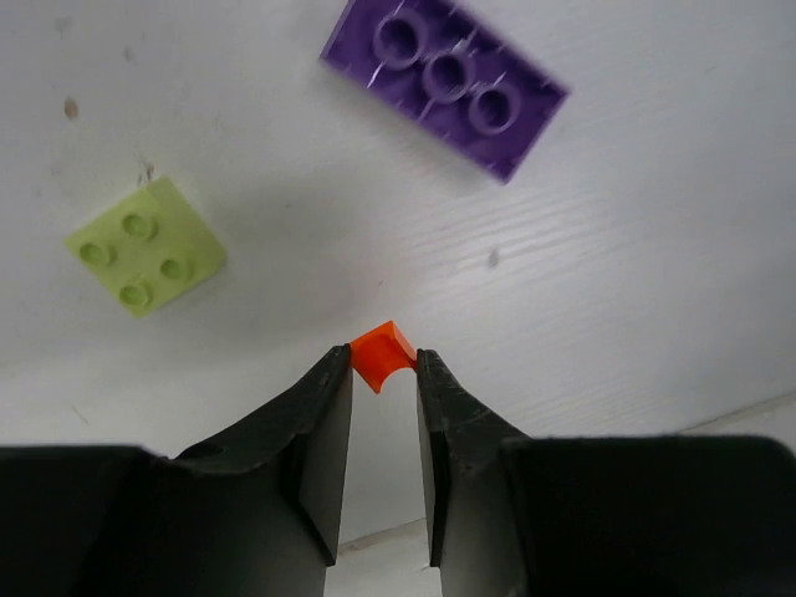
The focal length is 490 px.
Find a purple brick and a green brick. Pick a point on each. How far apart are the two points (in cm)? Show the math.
Purple brick: at (424, 55), depth ≈ 13.1 cm
Green brick: at (151, 249), depth ≈ 14.5 cm
Offset across the image ≈ 9.6 cm
Depth offset = 14.5 - 13.1 = 1.4 cm
Distance = sqrt(offset across the image^2 + depth offset^2) = sqrt(9.6^2 + 1.4^2) = 9.7 cm
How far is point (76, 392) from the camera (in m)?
0.184
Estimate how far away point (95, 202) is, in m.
0.156
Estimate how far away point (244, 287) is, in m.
0.174
